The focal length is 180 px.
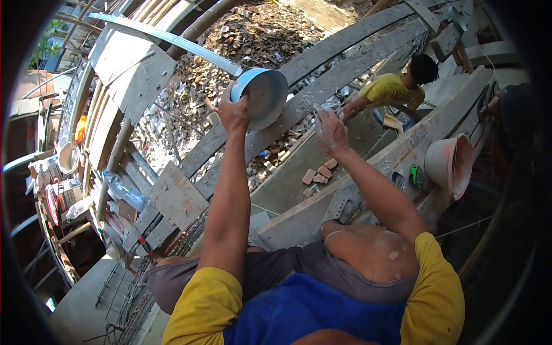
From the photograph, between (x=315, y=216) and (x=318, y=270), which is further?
(x=315, y=216)

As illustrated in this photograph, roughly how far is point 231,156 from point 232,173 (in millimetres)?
37

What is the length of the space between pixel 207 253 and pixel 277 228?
36.9cm

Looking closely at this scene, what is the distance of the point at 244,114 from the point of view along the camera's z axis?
1.193 ft

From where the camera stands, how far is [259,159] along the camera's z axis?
248.2 centimetres

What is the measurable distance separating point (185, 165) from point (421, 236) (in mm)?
667

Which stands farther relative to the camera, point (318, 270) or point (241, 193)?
point (241, 193)

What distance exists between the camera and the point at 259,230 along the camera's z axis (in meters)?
0.615

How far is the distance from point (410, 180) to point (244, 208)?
58.5cm

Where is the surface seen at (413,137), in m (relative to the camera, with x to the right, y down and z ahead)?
(0.510, -0.134, 0.498)

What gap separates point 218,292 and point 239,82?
1.355ft

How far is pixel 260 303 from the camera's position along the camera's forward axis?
0.233 metres

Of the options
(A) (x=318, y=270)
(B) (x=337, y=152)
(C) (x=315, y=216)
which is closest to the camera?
(A) (x=318, y=270)

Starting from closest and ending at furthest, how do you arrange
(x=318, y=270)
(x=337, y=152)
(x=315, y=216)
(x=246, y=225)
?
(x=318, y=270) < (x=246, y=225) < (x=337, y=152) < (x=315, y=216)

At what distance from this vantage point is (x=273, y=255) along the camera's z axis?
0.418m

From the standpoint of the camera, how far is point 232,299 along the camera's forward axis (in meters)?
0.201

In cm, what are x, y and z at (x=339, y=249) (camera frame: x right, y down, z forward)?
(10.3, 12.3, 25.5)

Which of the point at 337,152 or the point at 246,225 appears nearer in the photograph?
the point at 246,225

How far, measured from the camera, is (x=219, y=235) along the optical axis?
0.943 feet

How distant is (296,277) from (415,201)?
62.6cm

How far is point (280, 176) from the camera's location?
96.28 inches

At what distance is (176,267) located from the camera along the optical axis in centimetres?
24.2

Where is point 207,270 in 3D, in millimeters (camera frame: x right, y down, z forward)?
(-102, 146, 222)
